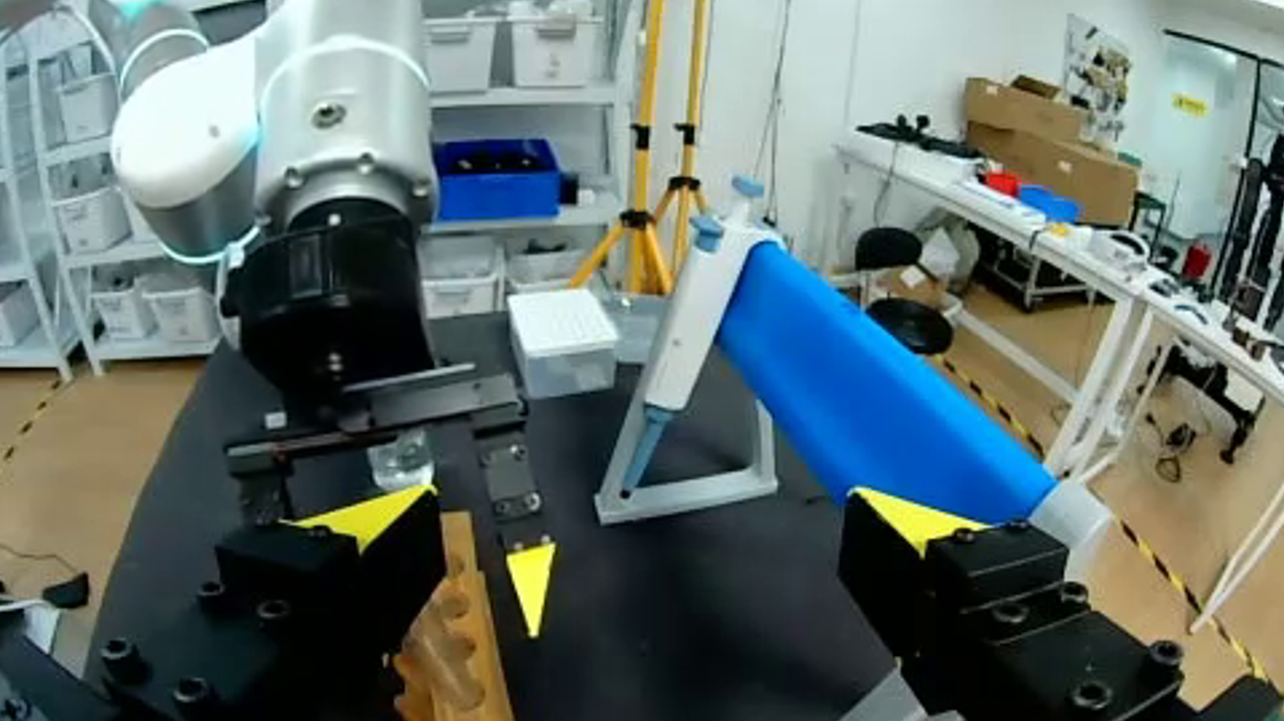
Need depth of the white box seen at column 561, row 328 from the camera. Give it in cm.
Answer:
About 62.0 cm
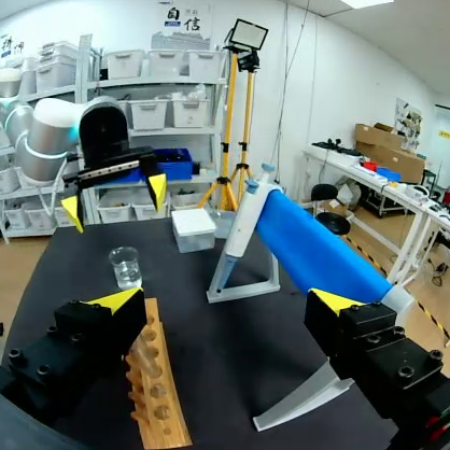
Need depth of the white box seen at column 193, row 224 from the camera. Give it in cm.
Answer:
About 62.0 cm
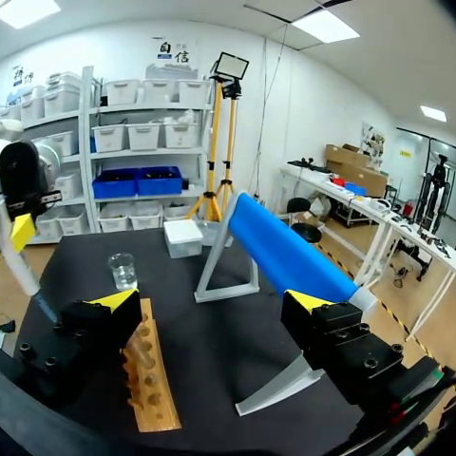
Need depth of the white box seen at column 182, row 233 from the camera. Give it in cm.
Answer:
About 62.2 cm
